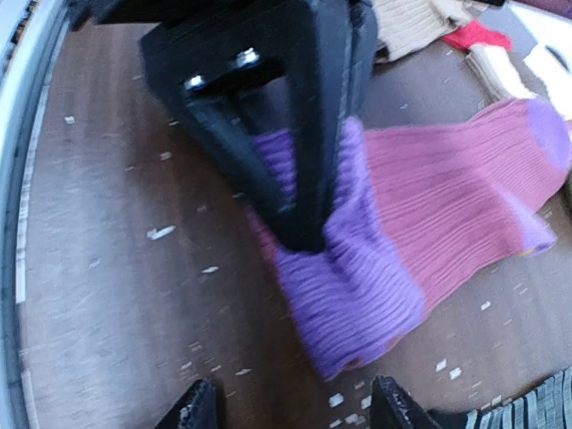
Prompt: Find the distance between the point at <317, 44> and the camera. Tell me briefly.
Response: Maybe 2.8 in.

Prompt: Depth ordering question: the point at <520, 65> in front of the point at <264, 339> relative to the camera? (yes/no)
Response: No

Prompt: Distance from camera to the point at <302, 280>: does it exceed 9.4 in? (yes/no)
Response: No

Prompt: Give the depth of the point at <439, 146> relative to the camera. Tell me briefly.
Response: Looks like 6.6 in.

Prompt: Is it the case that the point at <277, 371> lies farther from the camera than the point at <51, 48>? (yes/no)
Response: No

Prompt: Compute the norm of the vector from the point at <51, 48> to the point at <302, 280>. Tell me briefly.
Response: About 6.5 in.

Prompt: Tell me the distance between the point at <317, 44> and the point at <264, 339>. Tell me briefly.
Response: Best guess: 3.6 in.

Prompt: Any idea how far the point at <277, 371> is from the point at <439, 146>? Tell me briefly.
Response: Straight line: 5.4 in.

